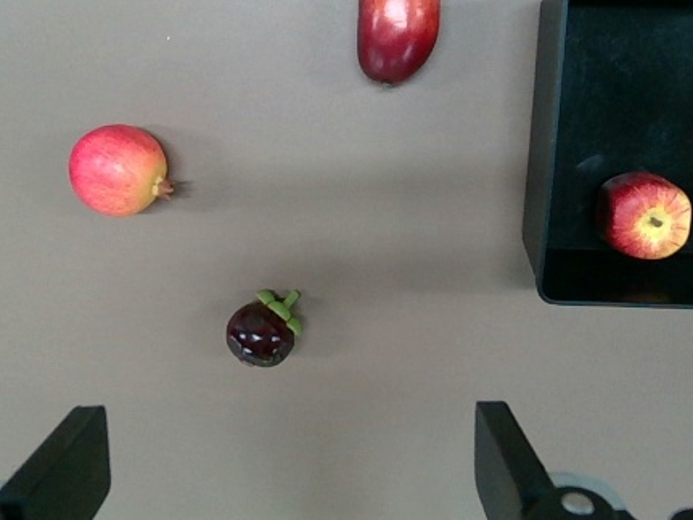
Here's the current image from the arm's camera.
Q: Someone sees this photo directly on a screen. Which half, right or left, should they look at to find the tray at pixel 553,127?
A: right
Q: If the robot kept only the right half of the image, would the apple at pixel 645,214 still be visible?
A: yes
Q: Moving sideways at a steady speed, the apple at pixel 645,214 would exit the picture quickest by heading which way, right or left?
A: right
